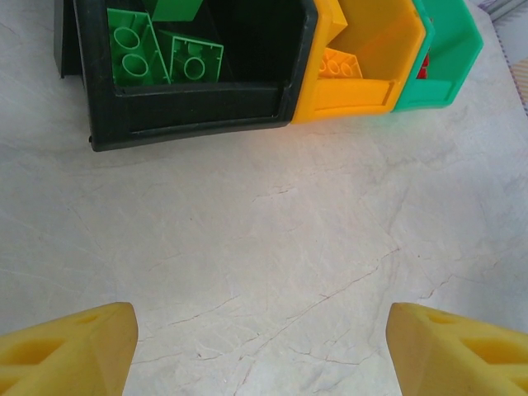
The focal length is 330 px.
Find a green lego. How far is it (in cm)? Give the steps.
Pixel: (193, 59)
Endpoints: (163, 56), (222, 56)
Span in the image = 222 − 163 = 59 px
True span ≈ 3.5 cm
Distance from the camera = focal length × true span ÷ span in the image = 330 × 3.5 ÷ 59 = 19.6 cm
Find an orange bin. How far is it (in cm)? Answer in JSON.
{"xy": [382, 32], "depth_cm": 26.5}
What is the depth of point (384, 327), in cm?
24.8
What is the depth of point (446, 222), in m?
0.34
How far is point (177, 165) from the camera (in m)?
0.19
